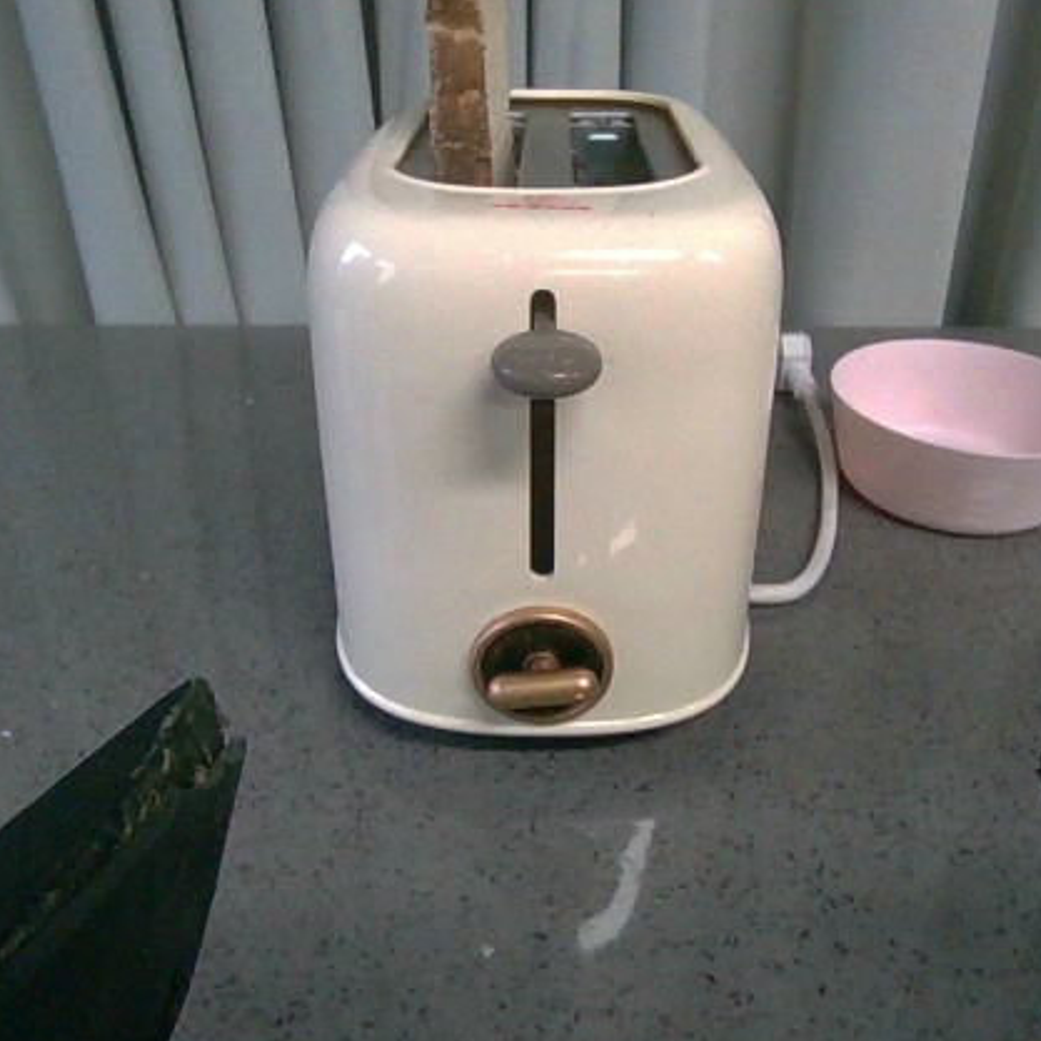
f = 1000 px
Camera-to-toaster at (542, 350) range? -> around 21.7 cm
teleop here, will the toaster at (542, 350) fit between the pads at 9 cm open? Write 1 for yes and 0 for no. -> 0
